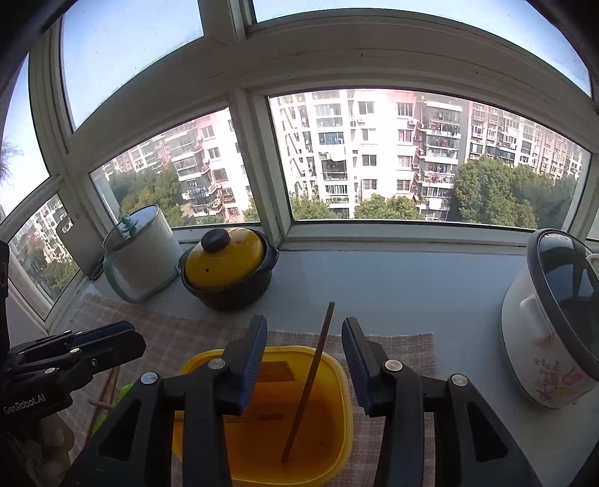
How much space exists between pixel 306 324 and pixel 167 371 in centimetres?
25.3

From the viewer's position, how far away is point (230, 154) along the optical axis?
1.417ft

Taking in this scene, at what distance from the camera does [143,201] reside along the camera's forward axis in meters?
0.565

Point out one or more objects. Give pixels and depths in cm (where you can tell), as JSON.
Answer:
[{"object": "container", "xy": [337, 369], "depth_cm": 15.8}, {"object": "white rice cooker", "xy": [554, 318]}]

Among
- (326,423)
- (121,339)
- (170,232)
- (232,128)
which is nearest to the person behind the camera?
(121,339)

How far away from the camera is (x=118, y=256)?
357 mm

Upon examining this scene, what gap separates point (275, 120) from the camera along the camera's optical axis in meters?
0.368

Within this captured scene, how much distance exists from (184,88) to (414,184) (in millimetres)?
475

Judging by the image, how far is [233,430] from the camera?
0.742 feet

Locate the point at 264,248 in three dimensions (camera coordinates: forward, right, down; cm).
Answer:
(38.6, -6.2, -2.1)

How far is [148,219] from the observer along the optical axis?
1.351ft

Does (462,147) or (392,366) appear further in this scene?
(462,147)

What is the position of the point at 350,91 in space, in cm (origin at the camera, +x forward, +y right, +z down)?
(30.8, 8.3, -28.6)

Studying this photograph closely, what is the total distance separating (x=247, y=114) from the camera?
12.92 inches

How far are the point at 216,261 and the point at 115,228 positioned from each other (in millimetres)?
354

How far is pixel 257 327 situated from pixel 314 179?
0.395m

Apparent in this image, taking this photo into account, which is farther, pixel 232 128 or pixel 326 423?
pixel 232 128

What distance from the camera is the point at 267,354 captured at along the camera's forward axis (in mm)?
184
